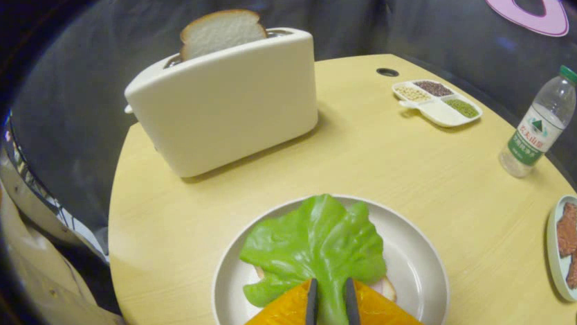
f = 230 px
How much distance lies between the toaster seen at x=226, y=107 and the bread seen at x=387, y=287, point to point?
0.251 m
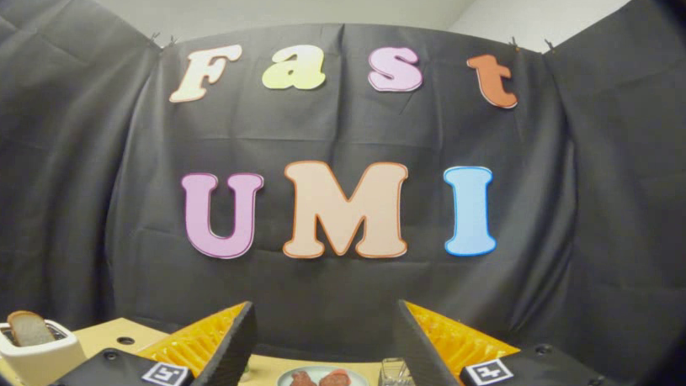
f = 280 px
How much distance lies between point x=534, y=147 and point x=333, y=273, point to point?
0.778 m
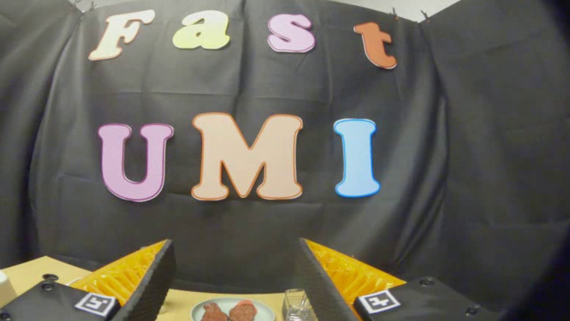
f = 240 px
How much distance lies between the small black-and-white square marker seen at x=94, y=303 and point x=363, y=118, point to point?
0.838 m
